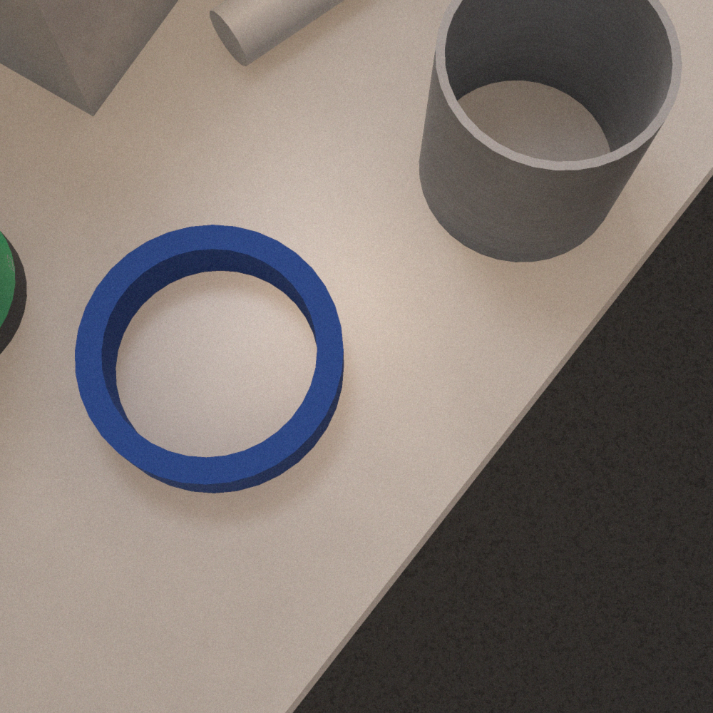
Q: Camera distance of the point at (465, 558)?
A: 106.3 centimetres
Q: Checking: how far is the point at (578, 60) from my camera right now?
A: 40.0 centimetres
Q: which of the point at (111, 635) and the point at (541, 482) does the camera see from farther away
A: the point at (541, 482)
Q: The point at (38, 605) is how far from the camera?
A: 37.7 centimetres
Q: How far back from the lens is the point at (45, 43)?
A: 37.9 centimetres
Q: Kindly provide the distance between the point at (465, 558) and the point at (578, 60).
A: 73.3 centimetres
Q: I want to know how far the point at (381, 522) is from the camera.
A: 38.5 centimetres
